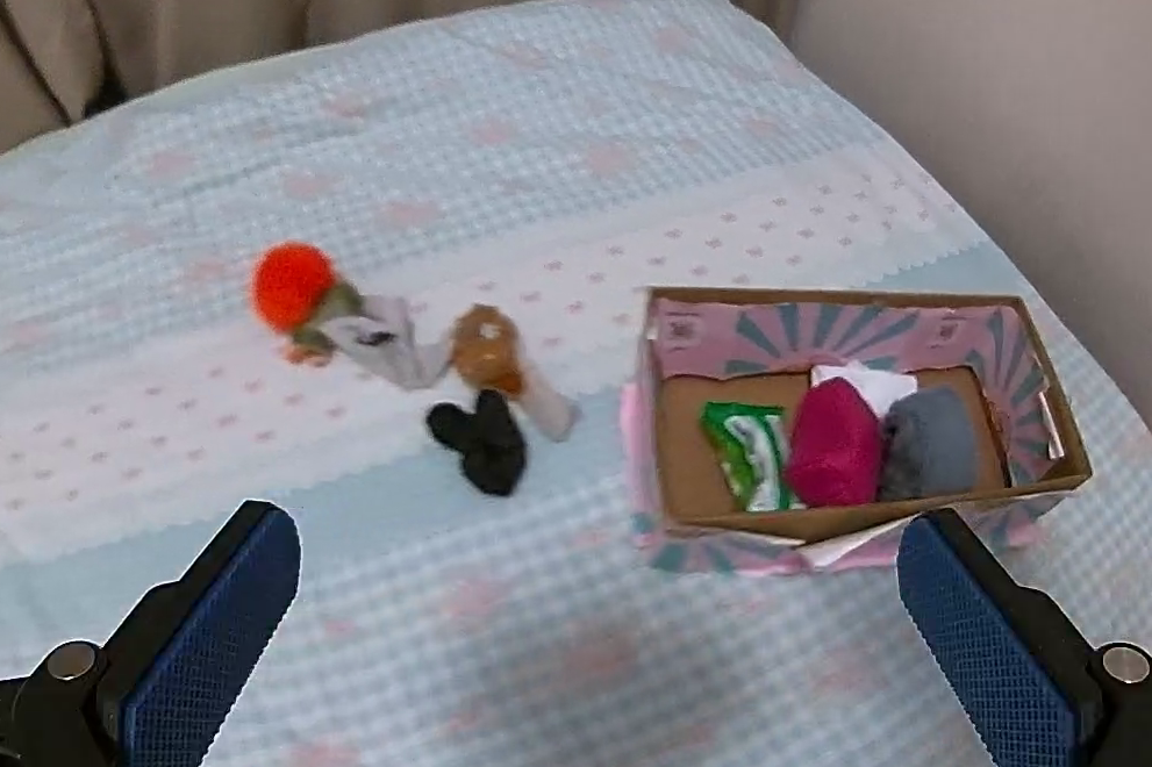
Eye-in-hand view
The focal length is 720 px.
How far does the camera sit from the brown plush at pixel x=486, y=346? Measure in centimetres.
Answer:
53.4 cm
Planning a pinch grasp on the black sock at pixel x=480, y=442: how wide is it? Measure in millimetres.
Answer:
72 mm
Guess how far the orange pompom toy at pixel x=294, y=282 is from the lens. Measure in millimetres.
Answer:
539 mm
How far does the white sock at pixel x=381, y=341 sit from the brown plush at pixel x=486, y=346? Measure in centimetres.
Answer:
8.7 cm
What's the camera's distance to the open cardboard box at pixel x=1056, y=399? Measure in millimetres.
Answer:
456 mm
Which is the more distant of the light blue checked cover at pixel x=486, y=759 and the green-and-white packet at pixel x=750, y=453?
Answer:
the green-and-white packet
